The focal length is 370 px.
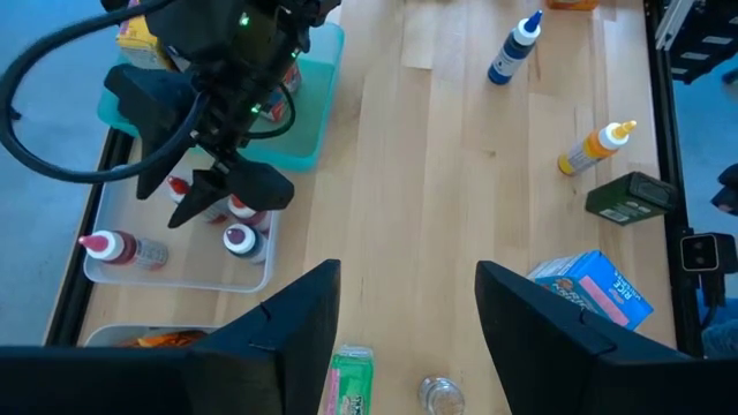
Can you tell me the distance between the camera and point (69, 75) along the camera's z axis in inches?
55.05

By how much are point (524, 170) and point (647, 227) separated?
7.12 inches

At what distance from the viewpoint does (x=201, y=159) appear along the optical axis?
47.7 centimetres

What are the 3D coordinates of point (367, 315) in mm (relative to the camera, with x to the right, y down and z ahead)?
(-6, 124, 445)

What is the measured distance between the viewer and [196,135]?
297 millimetres

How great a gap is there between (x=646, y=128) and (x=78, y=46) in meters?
1.850

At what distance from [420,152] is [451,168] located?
1.83 inches

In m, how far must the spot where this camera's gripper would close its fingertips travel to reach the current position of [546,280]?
0.344

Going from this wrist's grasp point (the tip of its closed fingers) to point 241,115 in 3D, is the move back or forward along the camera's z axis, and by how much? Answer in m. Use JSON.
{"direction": "forward", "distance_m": 0.185}

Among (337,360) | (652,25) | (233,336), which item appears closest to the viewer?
(233,336)

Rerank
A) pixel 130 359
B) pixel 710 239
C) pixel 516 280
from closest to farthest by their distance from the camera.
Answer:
1. pixel 130 359
2. pixel 516 280
3. pixel 710 239

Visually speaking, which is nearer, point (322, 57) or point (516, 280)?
point (516, 280)

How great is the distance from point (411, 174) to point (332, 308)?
0.409m

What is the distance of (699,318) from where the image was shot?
46.2cm

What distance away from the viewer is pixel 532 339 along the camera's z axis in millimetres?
75

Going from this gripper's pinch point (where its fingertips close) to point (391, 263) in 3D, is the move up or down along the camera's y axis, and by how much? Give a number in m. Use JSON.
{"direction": "down", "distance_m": 0.045}

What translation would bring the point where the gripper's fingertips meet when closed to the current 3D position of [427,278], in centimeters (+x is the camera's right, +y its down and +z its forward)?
(5.7, 6.4, 35.0)

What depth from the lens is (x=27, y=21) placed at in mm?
1445

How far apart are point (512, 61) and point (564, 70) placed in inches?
4.63

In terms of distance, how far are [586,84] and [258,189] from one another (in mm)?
499

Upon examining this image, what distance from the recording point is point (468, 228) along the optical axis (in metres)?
0.478

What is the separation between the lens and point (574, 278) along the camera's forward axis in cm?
34.7

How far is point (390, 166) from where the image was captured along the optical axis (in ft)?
1.616

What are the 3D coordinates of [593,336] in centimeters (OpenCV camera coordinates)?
(3.8, 2.1, 6.3)

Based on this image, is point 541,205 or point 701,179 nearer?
point 541,205

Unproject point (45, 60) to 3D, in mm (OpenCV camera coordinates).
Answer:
(-1244, -574, 1407)

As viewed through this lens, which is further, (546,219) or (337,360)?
(546,219)
